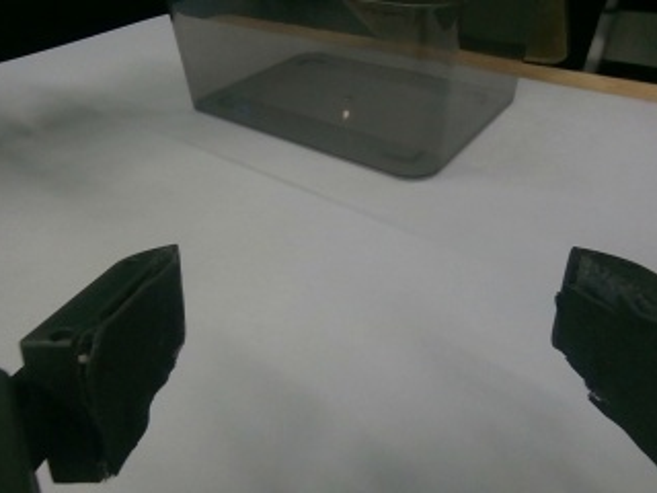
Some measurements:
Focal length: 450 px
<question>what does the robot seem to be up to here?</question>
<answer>hard to say, the gripper's just open and empty</answer>
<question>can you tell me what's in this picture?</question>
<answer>two dark gripper fingers are held open over a white tabletop, with a smoky see-through container sitting toward the back.</answer>
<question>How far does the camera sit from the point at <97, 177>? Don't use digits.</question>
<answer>Thirty centimetres.</answer>
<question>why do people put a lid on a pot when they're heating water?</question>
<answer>it keeps the heat in so the water boils faster.</answer>
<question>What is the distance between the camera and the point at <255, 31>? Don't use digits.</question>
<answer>Twenty-eight centimetres.</answer>
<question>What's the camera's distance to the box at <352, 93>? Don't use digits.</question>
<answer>Twenty-six centimetres.</answer>
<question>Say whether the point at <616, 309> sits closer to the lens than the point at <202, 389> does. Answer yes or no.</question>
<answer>Yes.</answer>
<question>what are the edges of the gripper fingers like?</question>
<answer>they look rough and jagged in places, as if worn or torn.</answer>
